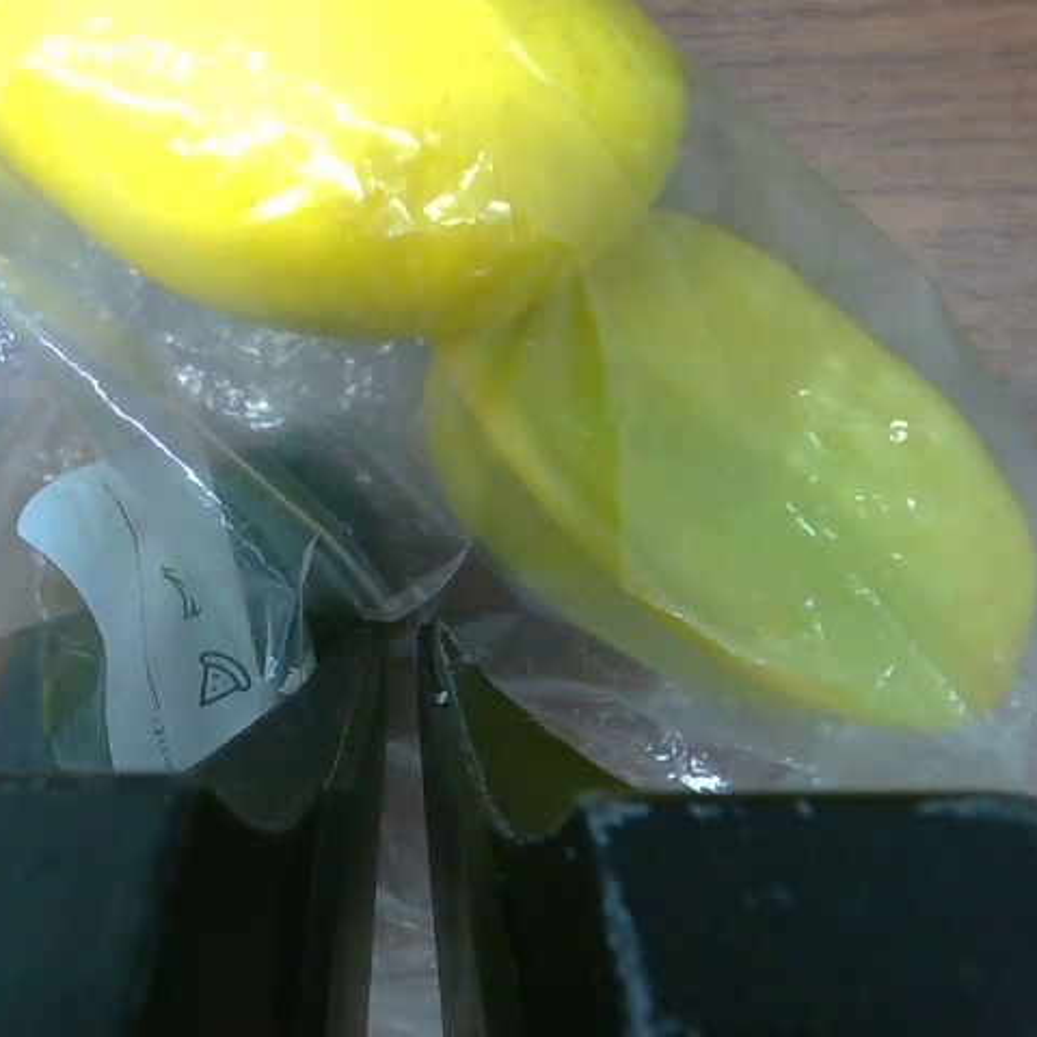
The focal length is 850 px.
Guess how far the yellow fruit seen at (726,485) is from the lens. Approximately 11.4 cm.
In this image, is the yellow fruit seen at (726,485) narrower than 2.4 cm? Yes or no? No.
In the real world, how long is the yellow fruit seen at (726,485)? Approximately 8.5 cm.
